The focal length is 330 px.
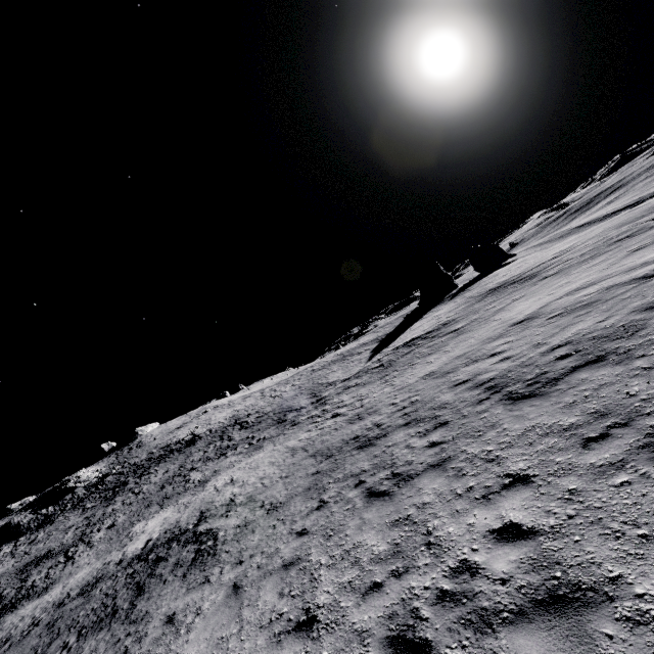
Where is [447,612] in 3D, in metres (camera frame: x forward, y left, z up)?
(3.95, -1.45, -3.45)

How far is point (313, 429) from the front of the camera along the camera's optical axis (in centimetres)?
2009

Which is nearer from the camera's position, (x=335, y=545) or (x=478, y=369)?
(x=335, y=545)

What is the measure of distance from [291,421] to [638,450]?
80.8ft

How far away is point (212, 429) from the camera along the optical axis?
146 feet

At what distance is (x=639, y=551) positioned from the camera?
327cm

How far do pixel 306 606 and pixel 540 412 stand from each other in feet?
19.0

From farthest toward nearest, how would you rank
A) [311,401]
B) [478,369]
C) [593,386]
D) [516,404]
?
[311,401] → [478,369] → [516,404] → [593,386]

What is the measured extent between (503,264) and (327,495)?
65477 millimetres

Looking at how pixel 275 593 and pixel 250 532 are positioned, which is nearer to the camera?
pixel 275 593

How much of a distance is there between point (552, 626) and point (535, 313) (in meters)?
13.8

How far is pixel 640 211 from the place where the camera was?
950 inches

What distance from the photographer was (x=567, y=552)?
146 inches

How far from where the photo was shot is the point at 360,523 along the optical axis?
7145 mm

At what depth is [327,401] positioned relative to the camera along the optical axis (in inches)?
1047

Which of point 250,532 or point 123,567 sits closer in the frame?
point 250,532

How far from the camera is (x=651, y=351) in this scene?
249 inches

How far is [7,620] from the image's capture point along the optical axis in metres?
19.6

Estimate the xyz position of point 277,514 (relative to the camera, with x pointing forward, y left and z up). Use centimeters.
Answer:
(1109, 168, -636)

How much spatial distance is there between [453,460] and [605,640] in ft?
14.4

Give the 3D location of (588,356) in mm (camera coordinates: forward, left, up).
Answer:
(7746, -6185, -690)

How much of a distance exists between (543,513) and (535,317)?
1151cm

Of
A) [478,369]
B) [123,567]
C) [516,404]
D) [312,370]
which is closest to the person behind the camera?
[516,404]
